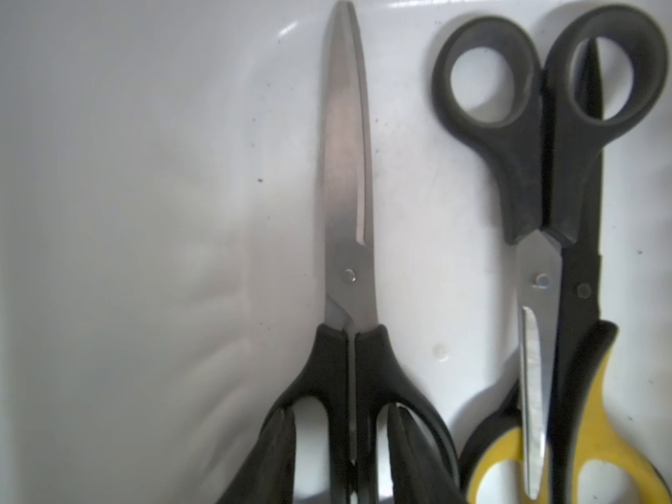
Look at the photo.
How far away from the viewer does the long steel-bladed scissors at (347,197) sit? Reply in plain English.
The camera sees the long steel-bladed scissors at (347,197) at a depth of 9.2 centimeters.
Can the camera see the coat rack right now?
No.
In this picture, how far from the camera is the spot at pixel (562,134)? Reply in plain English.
In this image, the depth of the spot at pixel (562,134) is roughly 8.4 centimeters.
